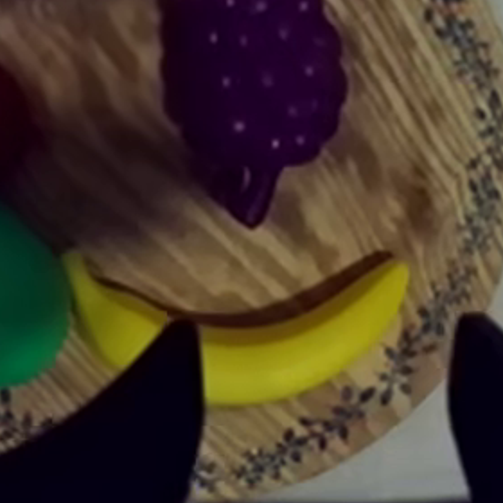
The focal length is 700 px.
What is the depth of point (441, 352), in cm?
34.2
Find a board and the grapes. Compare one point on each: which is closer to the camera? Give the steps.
Board: pixel (469, 194), depth ≈ 33.4 cm
Grapes: pixel (247, 40), depth ≈ 25.4 cm
Compare the depths: 25.4 < 33.4
Answer: grapes
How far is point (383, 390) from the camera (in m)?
0.34
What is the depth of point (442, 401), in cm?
35.6
